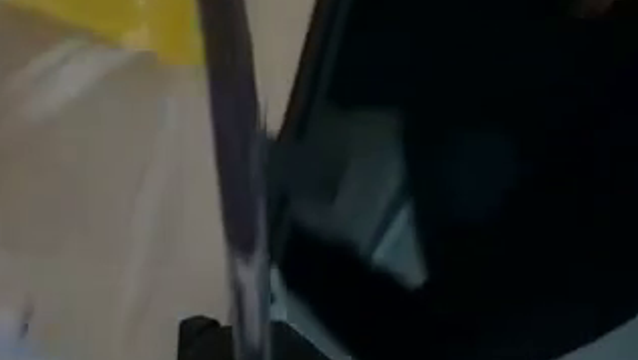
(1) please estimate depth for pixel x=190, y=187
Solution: 34.5 centimeters.
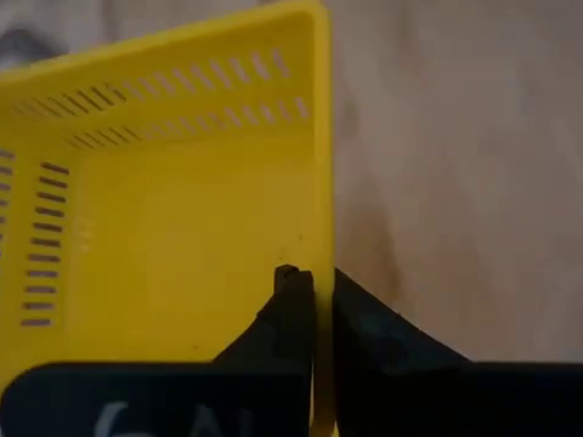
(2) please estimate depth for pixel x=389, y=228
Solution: 24.0 centimeters.
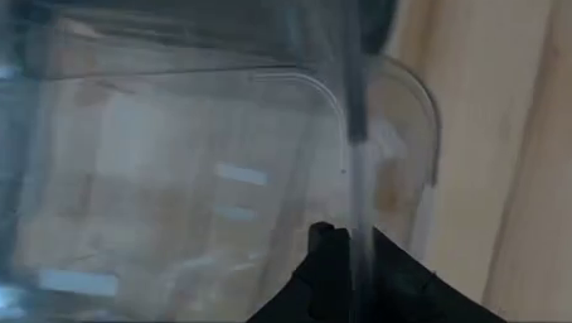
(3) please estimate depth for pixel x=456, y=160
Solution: 27.7 centimeters.
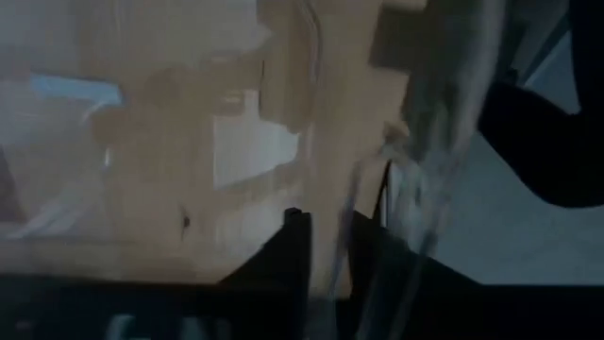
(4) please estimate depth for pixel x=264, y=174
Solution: 17.4 centimeters.
